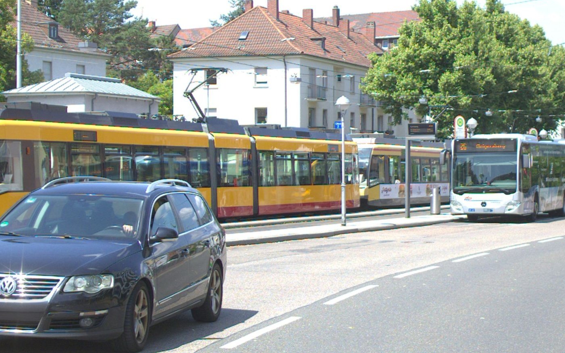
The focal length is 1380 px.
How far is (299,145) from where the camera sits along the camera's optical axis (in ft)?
164

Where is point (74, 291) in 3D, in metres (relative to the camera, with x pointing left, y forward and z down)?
(1.72, 11.41, 0.94)

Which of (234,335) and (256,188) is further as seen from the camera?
(256,188)

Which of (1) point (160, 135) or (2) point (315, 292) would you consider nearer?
(2) point (315, 292)

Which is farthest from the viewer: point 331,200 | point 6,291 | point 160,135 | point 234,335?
point 331,200

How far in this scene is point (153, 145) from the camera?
44.5 metres

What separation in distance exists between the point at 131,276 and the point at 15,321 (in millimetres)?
1047

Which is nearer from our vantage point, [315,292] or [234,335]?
[234,335]

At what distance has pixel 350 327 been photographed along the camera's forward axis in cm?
1433

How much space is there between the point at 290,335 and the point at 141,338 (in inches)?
81.0

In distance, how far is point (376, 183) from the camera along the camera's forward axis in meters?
60.3

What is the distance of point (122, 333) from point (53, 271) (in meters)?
0.78

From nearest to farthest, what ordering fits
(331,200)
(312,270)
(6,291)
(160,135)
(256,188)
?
(6,291)
(312,270)
(160,135)
(256,188)
(331,200)

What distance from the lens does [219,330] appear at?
44.9 ft

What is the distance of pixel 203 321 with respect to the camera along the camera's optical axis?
1487 centimetres

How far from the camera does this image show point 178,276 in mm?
12693

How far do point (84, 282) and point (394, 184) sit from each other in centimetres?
5002

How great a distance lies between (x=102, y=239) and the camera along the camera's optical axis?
1234cm

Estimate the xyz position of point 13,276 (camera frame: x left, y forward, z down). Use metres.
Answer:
(2.18, 11.16, 0.80)

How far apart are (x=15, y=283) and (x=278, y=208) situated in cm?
3685

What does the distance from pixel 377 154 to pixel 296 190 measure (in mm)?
12538

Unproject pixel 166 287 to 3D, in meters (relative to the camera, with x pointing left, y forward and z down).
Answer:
(1.06, 12.65, 1.02)

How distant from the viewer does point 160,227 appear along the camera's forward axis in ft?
43.4
